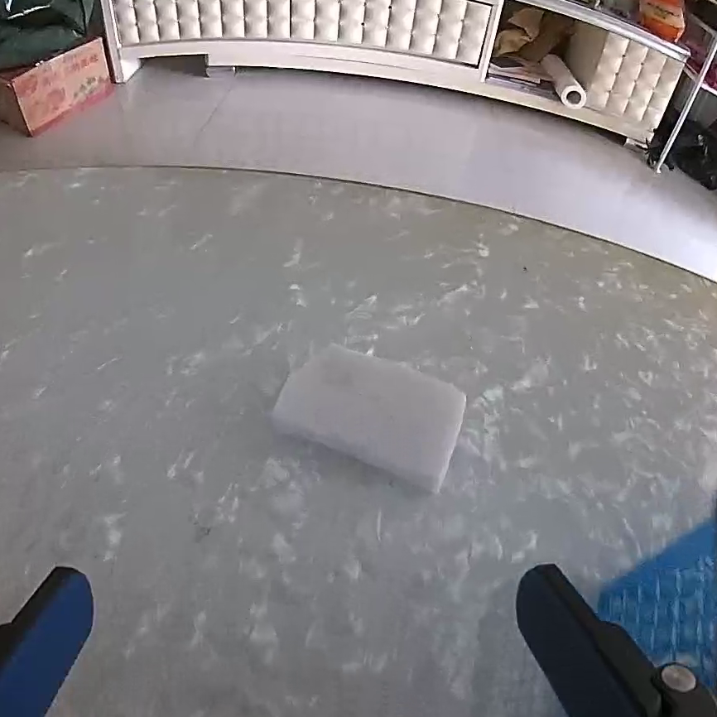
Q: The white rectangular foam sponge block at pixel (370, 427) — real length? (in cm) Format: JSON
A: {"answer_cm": 8.6}
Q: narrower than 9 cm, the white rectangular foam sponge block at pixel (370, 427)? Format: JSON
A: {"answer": true}
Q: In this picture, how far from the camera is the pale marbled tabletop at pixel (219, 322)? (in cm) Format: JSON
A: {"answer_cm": 26.9}
